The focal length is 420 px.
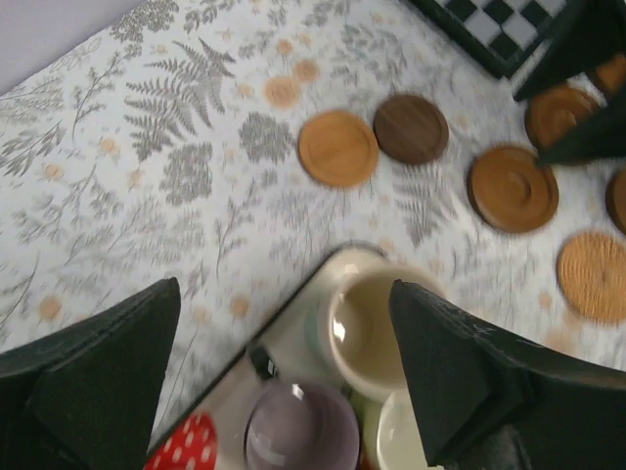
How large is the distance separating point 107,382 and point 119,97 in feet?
1.366

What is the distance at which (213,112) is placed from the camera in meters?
0.447

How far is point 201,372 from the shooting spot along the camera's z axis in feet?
1.266

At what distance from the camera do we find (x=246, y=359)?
389 millimetres

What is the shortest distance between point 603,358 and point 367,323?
31.2cm

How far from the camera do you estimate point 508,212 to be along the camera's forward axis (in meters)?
0.482

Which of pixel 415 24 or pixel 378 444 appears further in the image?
pixel 415 24

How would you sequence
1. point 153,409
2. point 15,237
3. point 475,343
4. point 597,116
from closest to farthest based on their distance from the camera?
point 475,343 → point 153,409 → point 597,116 → point 15,237

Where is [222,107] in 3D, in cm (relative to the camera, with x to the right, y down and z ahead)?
(-9.8, -13.8, 45.0)

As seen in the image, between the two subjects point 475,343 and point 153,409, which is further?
point 153,409

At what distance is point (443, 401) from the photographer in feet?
0.336

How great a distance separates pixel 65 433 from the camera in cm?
6.9

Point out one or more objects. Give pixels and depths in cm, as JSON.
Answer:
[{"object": "purple cup", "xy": [302, 431], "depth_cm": 32.4}, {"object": "cream cup", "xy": [369, 328], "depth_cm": 34.6}]

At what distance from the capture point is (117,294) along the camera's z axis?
1.266ft

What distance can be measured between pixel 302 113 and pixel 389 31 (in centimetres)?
16.0

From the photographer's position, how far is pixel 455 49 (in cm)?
53.0

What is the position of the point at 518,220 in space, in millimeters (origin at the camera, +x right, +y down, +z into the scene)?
(230, -16, 483)

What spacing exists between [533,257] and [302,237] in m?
0.266
